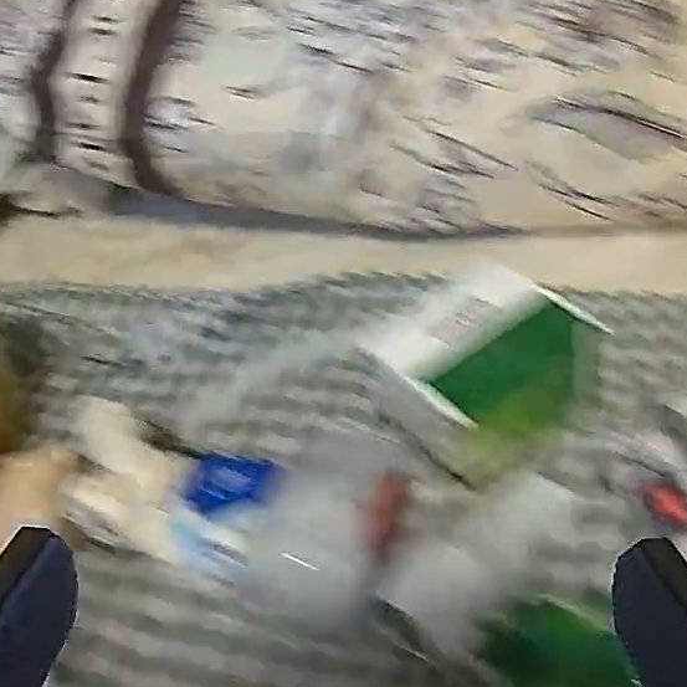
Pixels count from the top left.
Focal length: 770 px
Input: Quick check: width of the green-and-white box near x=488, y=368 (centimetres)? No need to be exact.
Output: 9
